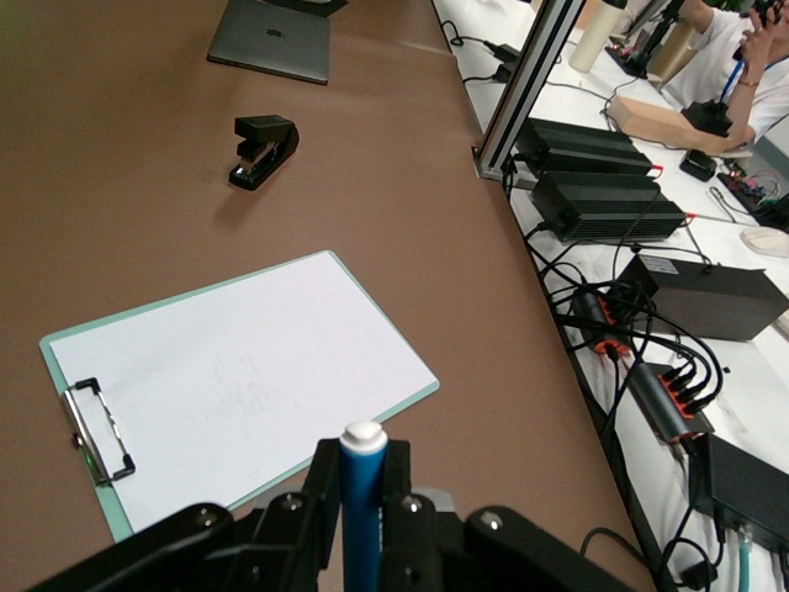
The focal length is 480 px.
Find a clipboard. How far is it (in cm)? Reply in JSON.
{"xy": [223, 379], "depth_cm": 44.1}
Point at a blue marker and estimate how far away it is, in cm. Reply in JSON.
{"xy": [363, 443], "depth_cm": 14.7}
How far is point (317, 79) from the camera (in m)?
0.872
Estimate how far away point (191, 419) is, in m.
0.407
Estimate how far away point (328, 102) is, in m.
0.840
